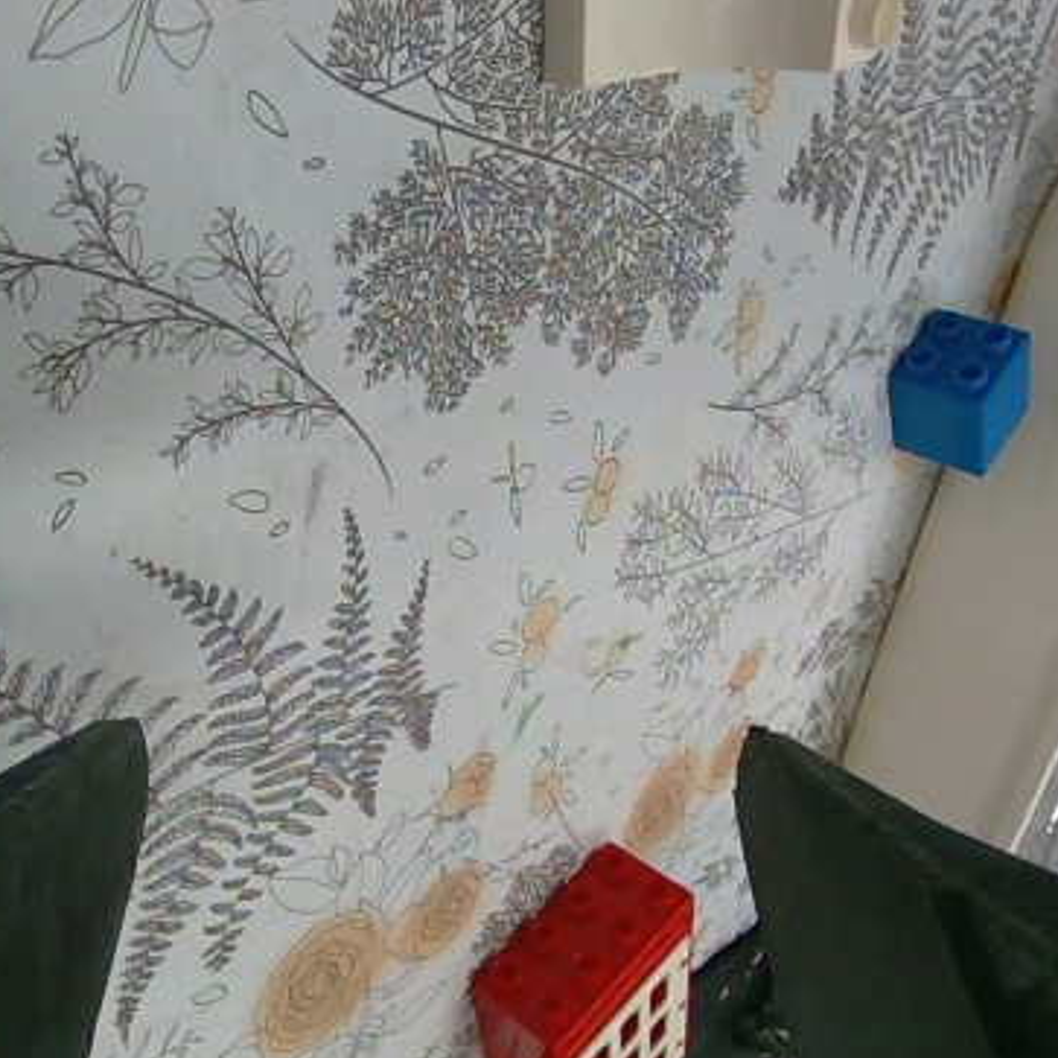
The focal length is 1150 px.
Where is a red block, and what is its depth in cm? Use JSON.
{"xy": [581, 1004], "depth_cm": 31.1}
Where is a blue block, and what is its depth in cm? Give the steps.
Location: (963, 371)
Endpoints: (937, 463), (980, 320)
Span in pixels = sqrt((980 - 937)**2 + (463 - 320)**2) = 149 px
Real span ~ 4.7 cm
Depth = focal length * real span / span in pixels = 1150 * 4.7 / 149 = 36.3 cm
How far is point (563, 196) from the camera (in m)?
0.21
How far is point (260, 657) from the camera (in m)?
0.20
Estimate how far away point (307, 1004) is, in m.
0.26
